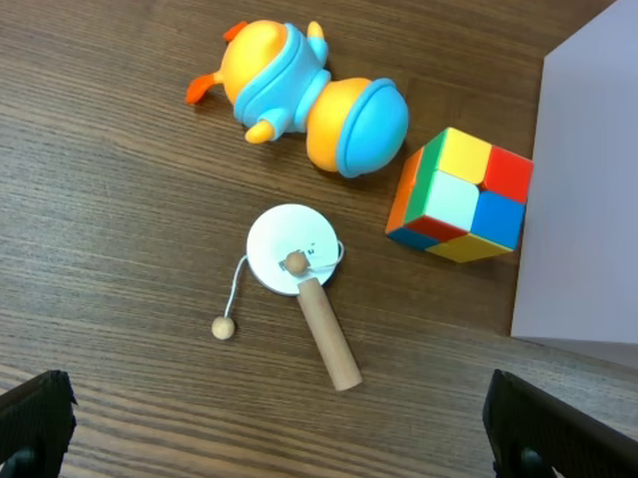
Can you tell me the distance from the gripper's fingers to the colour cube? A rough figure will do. 151 mm
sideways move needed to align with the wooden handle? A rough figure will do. right: 19 mm
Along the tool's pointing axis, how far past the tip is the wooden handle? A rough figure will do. 114 mm
